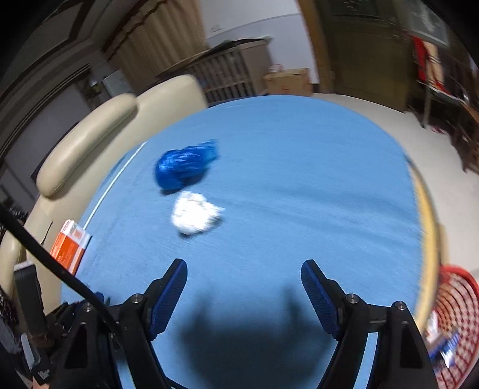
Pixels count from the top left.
Operator: I want to know how far the blue wad is from the camera. Measure in cm. A rough figure will do. Reply in plain English.
Robot: Maybe 28 cm.
Operator: Judging by the image, how wide do you think the white crumpled paper is (cm)? A rough figure will do. Reply in plain English.
Robot: About 6 cm, judging by the image.
Operator: What is the distance between the camera and the white crumpled paper (cm)? A rough figure will do. Reply in plain English.
Robot: Roughly 21 cm from the viewpoint.
